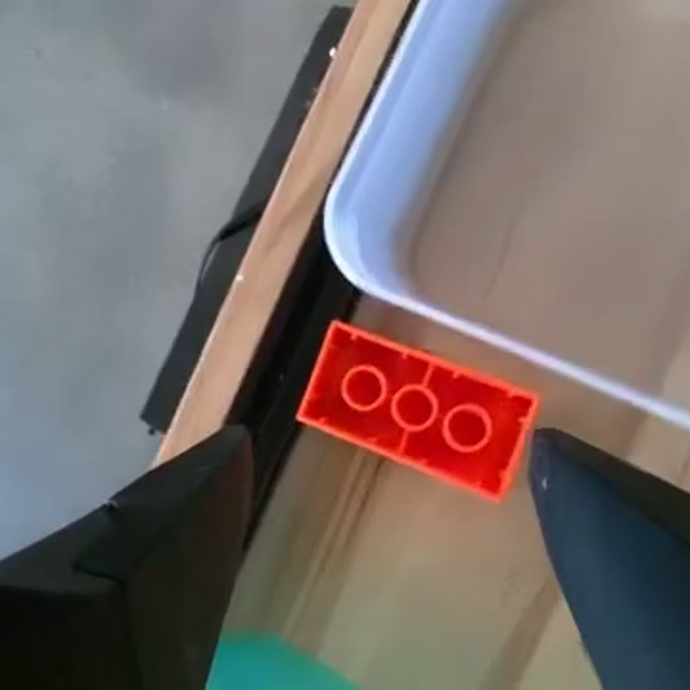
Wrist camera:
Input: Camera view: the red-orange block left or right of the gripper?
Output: Right
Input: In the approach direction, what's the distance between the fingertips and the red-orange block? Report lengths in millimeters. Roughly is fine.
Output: 63 mm
